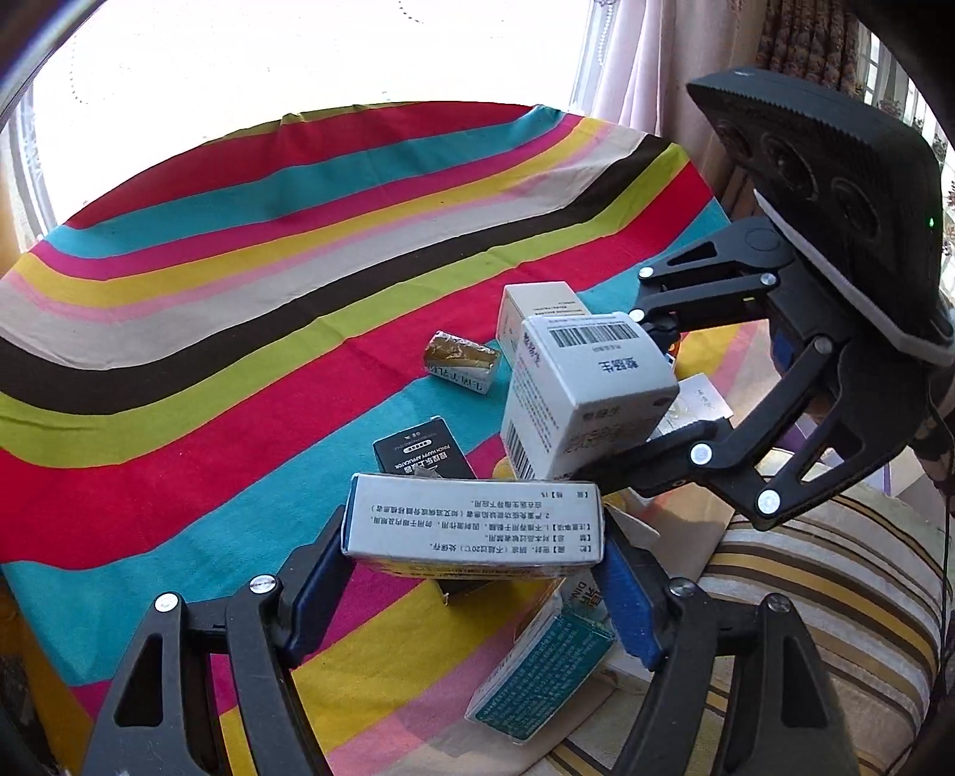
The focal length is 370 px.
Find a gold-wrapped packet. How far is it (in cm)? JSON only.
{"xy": [461, 362], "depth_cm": 23.3}
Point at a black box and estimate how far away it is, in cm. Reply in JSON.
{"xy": [424, 451], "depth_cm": 17.5}
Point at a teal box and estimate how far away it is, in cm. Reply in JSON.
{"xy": [538, 669], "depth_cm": 11.7}
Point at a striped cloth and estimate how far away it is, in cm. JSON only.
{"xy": [239, 335], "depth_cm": 26.0}
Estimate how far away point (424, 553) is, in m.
0.093
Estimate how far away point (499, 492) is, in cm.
10.2
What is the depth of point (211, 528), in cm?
17.0
